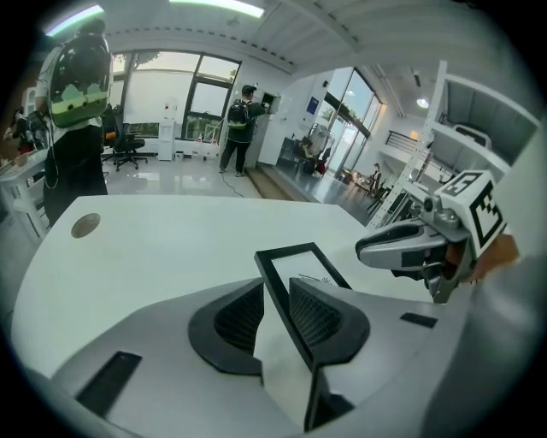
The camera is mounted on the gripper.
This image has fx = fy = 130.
Q1. point [229, 168] further than 140 centimetres from cam
A1. yes

Q2. point [387, 171] further than 1100 centimetres from cam
A2. no

Q3. point [220, 104] further than 500 centimetres from cam
A3. no

Q4. point [332, 112] further than 200 centimetres from cam
A4. yes

Q5. point [238, 119] further than 90 centimetres from cam
A5. yes

Q6. point [323, 138] further than 210 centimetres from cam
A6. yes

Q7. what is distance of point [367, 167] to the camera
[centimetres]
A7. 562 centimetres

Q8. I want to know how far point [238, 119] is from point [387, 171]. [centimetres]
A8. 833 centimetres

